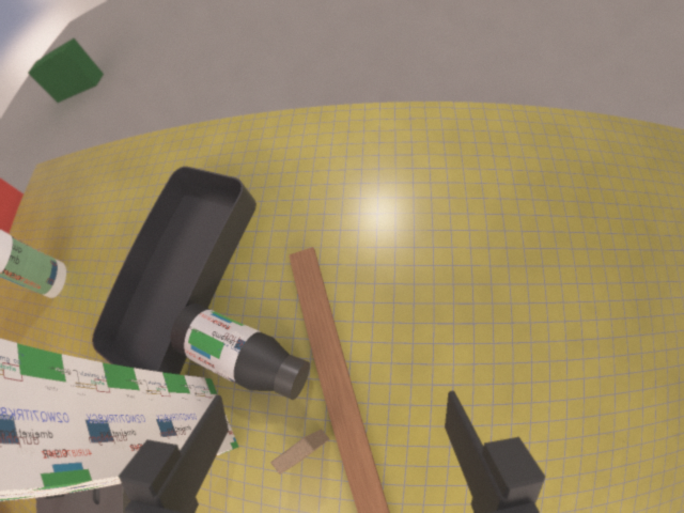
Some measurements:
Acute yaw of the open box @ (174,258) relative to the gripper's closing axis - 67°
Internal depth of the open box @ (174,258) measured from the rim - 3.0 cm
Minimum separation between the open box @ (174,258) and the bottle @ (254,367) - 0.5 cm
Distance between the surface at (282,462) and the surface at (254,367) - 6.7 cm
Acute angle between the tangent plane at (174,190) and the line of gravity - 0°
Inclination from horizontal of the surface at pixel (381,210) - 0°
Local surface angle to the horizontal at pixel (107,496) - 0°
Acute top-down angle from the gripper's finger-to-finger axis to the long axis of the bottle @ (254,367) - 23°
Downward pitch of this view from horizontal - 67°
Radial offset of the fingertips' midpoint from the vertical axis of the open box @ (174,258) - 20.0 cm
